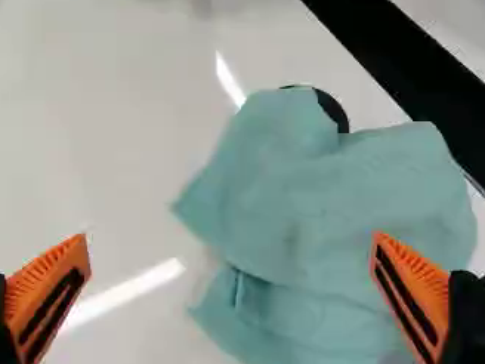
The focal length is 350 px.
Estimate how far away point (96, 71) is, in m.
0.371
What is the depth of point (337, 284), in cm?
23.1
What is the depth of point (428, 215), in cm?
24.9
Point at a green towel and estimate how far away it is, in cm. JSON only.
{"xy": [292, 196], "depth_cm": 25.4}
